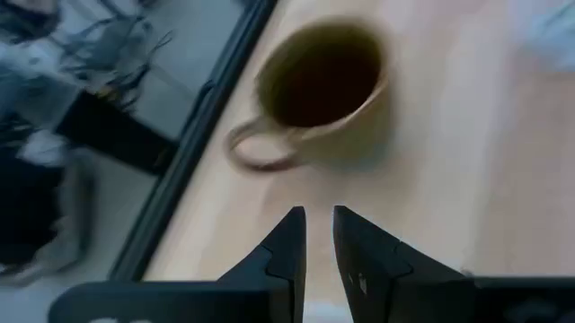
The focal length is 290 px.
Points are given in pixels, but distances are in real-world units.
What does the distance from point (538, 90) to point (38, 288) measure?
234.3cm

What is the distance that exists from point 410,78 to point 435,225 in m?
0.149

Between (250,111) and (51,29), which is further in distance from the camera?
(51,29)

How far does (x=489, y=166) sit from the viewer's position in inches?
9.00

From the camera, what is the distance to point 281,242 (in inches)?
2.97

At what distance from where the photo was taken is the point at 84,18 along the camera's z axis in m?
2.434

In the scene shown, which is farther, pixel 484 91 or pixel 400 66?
pixel 400 66

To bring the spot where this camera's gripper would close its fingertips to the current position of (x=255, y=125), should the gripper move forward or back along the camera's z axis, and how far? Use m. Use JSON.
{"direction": "forward", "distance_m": 0.106}

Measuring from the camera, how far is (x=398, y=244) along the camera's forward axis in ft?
0.242

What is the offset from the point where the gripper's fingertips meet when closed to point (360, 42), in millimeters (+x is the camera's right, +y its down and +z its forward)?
(41, -108, 101)

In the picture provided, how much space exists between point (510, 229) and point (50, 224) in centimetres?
217.4

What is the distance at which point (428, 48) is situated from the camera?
29.6 centimetres

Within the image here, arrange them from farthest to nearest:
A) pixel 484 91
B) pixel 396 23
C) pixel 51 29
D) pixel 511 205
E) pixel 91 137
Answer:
pixel 51 29
pixel 91 137
pixel 396 23
pixel 484 91
pixel 511 205

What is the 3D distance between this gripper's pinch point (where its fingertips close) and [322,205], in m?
0.168

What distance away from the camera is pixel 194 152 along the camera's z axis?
35.9 cm

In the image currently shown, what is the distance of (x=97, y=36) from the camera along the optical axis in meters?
2.434

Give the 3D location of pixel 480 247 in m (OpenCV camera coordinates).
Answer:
(0.138, 0.060, 0.210)

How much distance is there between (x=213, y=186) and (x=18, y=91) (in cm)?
181.2

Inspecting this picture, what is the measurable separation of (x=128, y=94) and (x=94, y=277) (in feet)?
4.251

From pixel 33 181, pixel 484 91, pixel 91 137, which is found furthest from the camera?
pixel 33 181

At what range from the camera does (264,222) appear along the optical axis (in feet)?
0.964

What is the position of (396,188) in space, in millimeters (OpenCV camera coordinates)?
(92, 21, 251)

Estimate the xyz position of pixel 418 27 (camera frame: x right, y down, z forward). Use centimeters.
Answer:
(13.8, -14.8, 31.1)

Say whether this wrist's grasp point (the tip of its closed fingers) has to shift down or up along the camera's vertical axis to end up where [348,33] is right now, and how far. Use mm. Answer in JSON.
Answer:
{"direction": "up", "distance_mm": 114}

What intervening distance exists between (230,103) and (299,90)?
163mm

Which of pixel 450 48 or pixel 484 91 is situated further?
pixel 450 48

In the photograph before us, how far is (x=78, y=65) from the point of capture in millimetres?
2370
